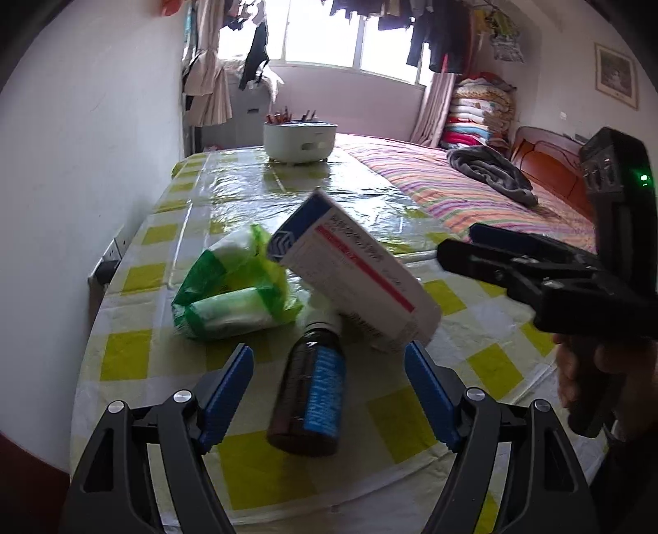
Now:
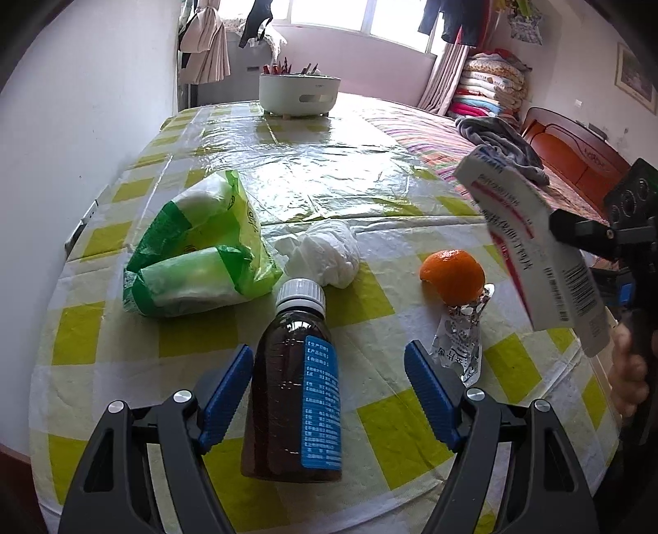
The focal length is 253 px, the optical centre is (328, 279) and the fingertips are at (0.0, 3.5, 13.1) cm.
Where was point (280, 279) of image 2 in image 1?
[302, 309]
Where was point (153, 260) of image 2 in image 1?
[197, 297]
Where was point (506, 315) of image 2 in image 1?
[487, 329]
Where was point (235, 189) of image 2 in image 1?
[261, 240]
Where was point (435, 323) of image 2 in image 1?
[429, 338]
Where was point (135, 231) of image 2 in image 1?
[171, 271]
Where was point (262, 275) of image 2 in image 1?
[288, 306]
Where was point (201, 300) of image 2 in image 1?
[243, 325]
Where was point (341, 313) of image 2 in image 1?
[353, 333]
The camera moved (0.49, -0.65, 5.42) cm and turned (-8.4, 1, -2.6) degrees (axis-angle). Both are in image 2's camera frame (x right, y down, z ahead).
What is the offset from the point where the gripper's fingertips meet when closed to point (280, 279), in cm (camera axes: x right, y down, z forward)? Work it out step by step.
Same point in image 1: (302, 309)
Lens distortion: too large to triangulate
Depth ≈ 18.7 cm
Right of the camera = (x - centre x) * depth / focal length = (280 - 328) * 18.7 / 253 = -3.5 cm
Down from the camera = (y - centre y) * depth / focal length = (279 - 279) * 18.7 / 253 = 0.0 cm
Offset = (right, down, depth) - fingertips = (-3.5, 0.0, 18.7) - (0.0, 3.5, 13.1) = (-3.5, -3.5, 5.6) cm
Between the fingers? no
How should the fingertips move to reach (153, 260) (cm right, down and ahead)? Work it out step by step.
Same point in image 1: (197, 297)
Lens distortion: too large to triangulate
Depth ≈ 15.5 cm
Right of the camera ≈ -13.1 cm
Down from the camera ≈ -1.4 cm
Offset = (right, down, depth) - fingertips = (-13.1, -1.4, 15.5) - (0.0, 3.5, 13.1) = (-13.1, -4.9, 2.4) cm
Between the fingers? no
